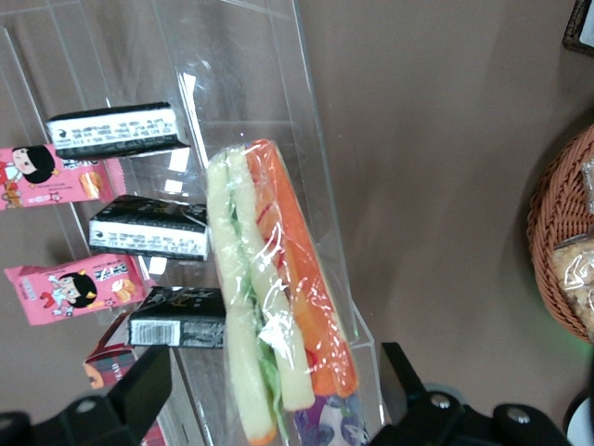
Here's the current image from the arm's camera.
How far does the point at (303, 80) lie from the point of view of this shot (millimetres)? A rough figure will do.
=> Depth: 348 millimetres.
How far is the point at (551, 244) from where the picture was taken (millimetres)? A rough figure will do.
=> 347 millimetres.
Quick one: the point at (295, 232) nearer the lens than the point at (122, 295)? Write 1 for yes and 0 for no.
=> 1
